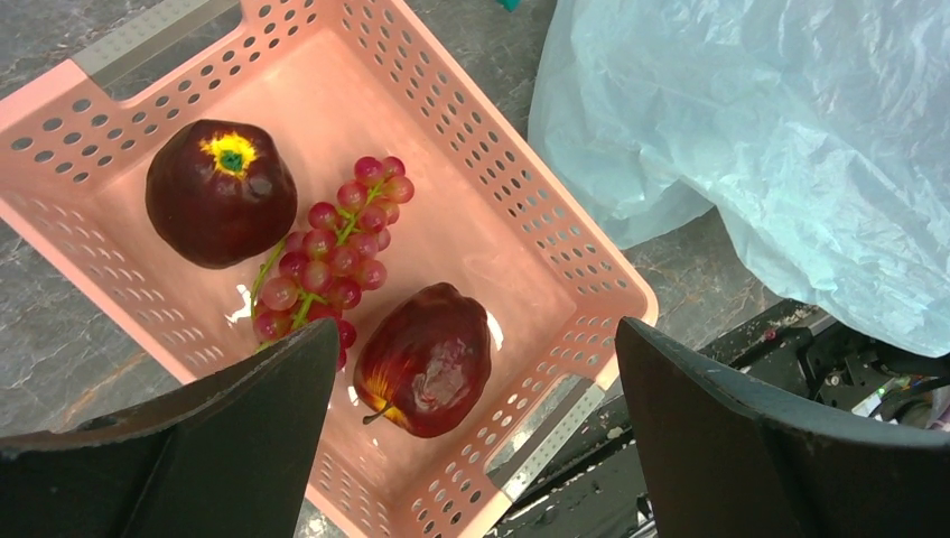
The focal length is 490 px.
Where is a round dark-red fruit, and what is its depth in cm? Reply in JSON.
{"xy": [221, 193], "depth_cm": 22.8}
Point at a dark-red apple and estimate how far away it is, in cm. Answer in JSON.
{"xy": [429, 359], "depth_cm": 26.2}
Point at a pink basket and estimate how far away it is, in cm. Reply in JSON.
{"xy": [538, 241], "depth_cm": 33.2}
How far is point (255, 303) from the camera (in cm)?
29.4
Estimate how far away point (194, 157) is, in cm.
22.5
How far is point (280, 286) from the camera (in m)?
0.266
